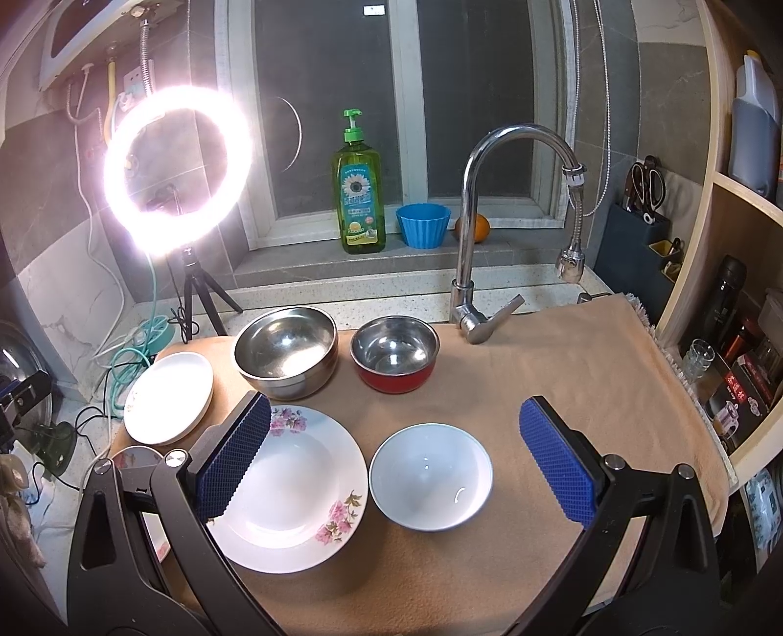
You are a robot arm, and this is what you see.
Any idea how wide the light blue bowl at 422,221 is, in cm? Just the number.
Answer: 9.1
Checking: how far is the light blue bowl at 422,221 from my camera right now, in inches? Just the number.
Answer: 21.6
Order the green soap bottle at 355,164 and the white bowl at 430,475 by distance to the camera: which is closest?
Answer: white bowl
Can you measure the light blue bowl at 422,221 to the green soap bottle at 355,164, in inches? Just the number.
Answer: 6.4
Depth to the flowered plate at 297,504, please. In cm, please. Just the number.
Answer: 26.2
